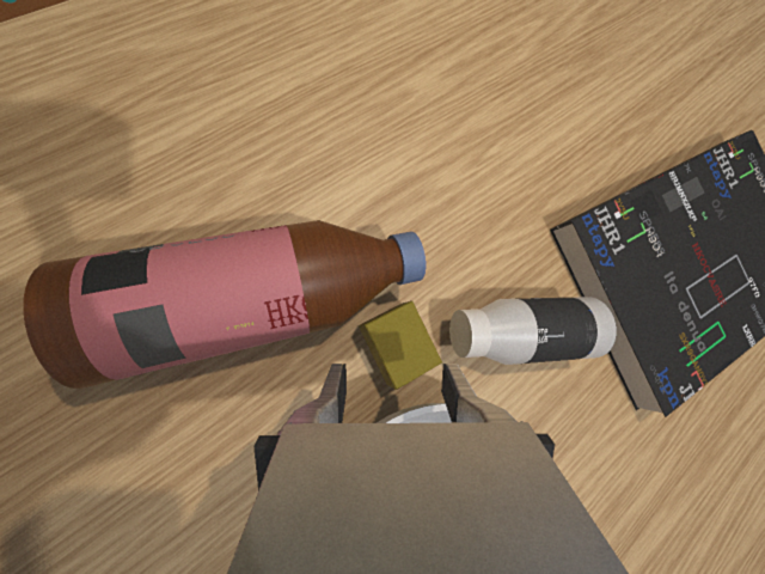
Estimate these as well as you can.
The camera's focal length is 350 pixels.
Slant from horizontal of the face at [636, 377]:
89°
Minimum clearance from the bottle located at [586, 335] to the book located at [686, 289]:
0.017 m
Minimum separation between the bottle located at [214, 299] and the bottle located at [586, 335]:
0.033 m
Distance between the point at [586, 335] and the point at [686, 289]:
0.124 m
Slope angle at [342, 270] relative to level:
26°
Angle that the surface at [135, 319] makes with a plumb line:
76°
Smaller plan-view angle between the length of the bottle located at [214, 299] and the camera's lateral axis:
14°
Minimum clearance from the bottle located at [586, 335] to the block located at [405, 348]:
0.013 m
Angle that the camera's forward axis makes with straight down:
16°
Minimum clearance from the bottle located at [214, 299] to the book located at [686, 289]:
0.127 m
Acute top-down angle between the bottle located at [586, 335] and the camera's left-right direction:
2°
